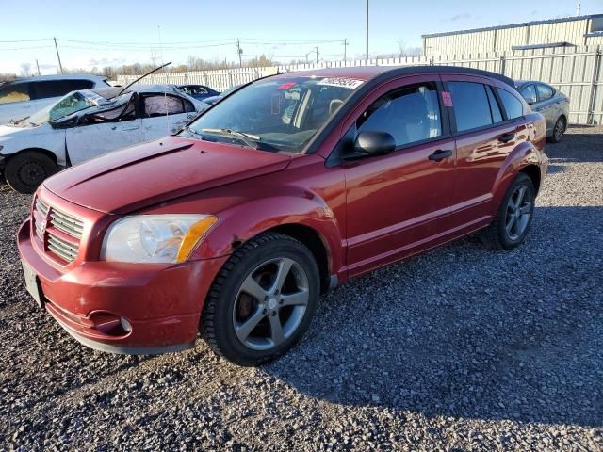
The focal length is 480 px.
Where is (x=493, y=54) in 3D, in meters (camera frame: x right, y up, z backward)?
(6.36, 5.70, -16.02)

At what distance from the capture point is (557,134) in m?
11.6

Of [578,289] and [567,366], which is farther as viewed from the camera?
[578,289]

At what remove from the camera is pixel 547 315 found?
3.54 m

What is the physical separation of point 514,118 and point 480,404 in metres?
3.07

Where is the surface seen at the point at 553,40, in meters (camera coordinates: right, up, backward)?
(15.05, 11.11, -28.83)

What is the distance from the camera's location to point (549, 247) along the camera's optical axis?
4.91 m

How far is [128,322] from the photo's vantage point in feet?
8.17

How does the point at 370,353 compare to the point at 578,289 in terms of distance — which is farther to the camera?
the point at 578,289

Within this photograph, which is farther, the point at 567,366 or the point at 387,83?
the point at 387,83

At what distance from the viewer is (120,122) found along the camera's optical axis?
770cm

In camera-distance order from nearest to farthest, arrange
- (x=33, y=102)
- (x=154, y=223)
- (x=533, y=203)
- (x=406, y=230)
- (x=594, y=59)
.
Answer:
(x=154, y=223), (x=406, y=230), (x=533, y=203), (x=33, y=102), (x=594, y=59)

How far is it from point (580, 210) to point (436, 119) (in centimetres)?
345

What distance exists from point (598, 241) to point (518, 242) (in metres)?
0.89

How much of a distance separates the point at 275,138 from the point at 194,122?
3.64ft

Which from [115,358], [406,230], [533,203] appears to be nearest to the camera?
[115,358]

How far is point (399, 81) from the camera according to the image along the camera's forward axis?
11.9ft

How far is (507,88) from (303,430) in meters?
3.89

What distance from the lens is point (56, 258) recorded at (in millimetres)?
2730

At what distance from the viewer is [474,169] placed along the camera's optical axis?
13.5 feet

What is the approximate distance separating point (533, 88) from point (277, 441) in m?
10.8

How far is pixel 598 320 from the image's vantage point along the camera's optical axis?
346 cm

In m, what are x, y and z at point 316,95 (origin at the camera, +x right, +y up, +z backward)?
(0.11, 0.97, -3.60)
